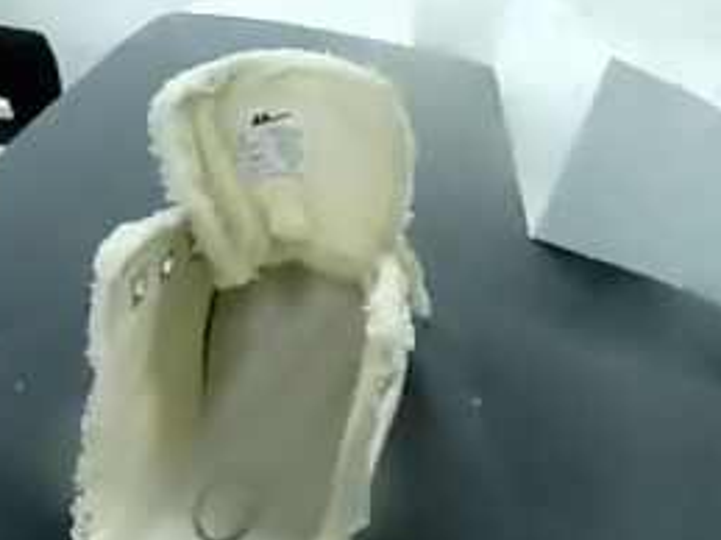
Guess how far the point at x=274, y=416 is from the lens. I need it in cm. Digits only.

23.3

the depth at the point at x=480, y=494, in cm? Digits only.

23.4

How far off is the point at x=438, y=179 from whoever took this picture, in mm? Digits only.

426

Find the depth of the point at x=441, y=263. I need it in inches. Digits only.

13.7

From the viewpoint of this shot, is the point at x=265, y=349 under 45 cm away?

yes

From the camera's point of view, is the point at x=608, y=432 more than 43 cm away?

no

